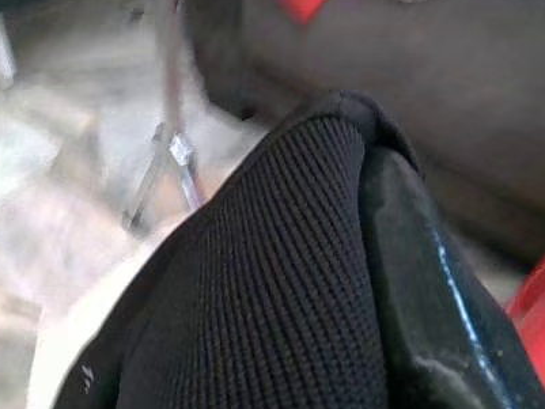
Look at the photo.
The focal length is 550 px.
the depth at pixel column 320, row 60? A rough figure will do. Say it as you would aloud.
nine hundred ninety-four millimetres

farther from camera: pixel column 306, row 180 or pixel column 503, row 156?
pixel column 503, row 156

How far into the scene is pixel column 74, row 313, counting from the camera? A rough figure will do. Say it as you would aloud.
nine hundred twenty-seven millimetres

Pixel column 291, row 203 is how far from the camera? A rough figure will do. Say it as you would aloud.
sixty-six millimetres

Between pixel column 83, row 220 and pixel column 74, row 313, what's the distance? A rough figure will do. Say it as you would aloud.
two hundred twenty-six millimetres

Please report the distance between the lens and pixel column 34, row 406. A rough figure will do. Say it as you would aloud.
eight hundred eight millimetres

